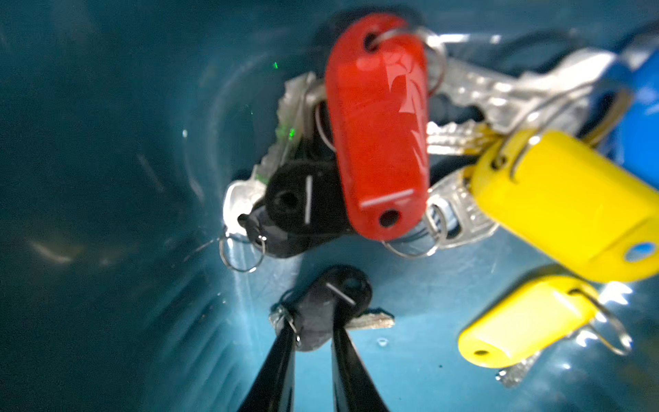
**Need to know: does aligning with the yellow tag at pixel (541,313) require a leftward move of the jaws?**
no

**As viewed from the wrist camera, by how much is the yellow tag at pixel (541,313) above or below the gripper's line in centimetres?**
2.2 cm up

